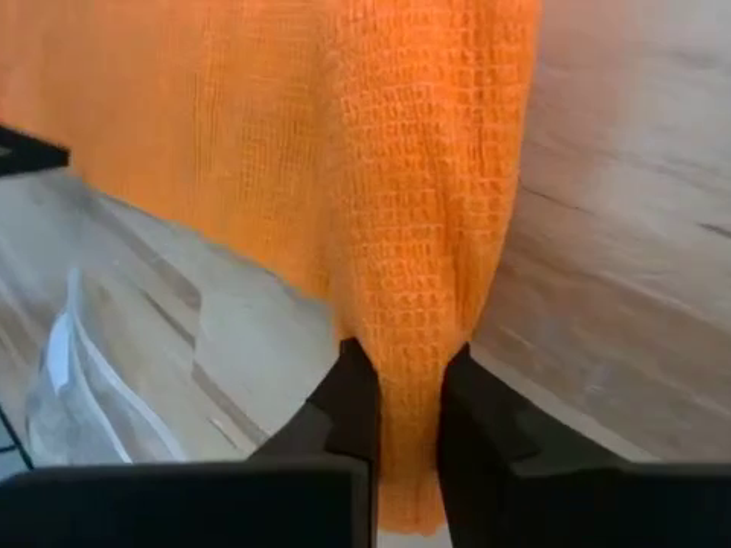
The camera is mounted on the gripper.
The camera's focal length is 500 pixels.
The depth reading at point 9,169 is 20.7 centimetres.
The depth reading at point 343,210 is 9.4 centimetres.
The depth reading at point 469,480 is 7.4 centimetres.
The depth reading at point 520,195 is 10.6 centimetres.
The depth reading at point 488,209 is 9.3 centimetres.
